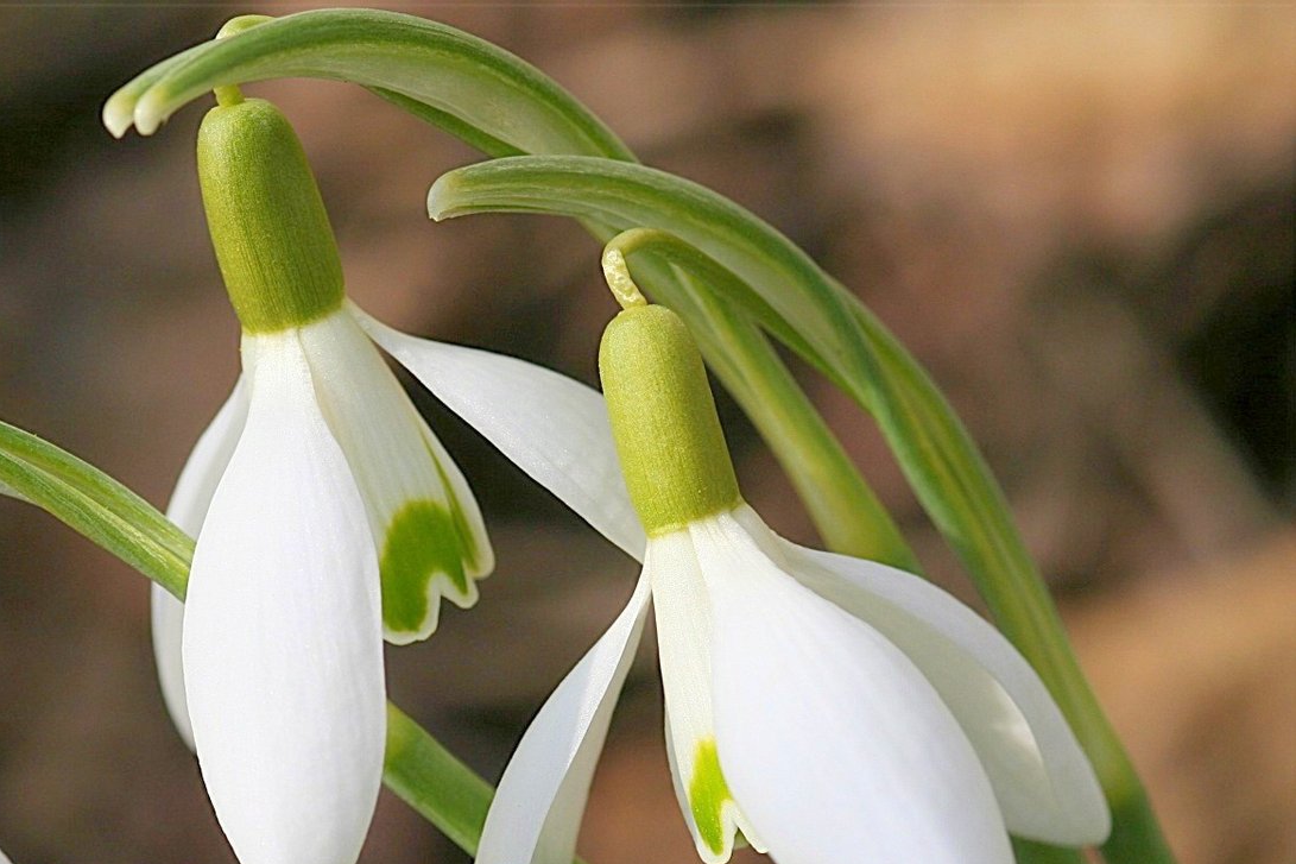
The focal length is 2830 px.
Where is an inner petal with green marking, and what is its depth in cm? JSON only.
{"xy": [396, 479], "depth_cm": 11.8}
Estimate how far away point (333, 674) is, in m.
0.106
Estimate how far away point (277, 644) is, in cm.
10.7
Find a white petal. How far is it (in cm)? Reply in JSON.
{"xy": [288, 647], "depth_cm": 10.7}
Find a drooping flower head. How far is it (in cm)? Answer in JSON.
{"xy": [771, 732], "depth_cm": 10.3}
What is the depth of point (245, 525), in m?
0.111
